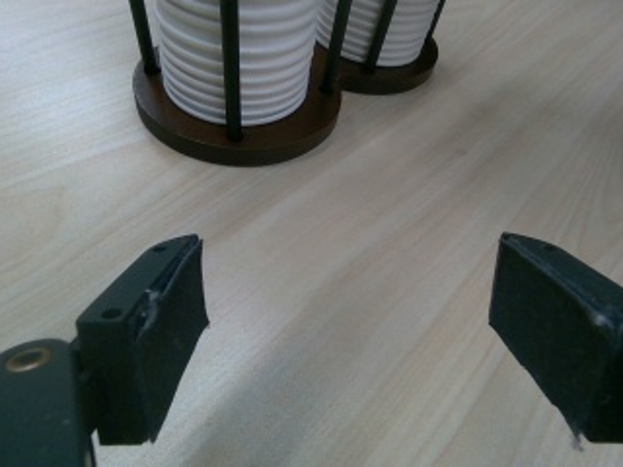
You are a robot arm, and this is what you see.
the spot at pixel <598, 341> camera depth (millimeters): 66
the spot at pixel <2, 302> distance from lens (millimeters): 138
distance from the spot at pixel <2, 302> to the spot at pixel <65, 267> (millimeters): 21
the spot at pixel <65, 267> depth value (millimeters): 150
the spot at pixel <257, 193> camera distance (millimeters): 188
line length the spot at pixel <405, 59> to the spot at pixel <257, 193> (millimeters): 136
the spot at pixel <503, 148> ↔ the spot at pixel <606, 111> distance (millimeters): 116
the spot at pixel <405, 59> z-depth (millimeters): 253
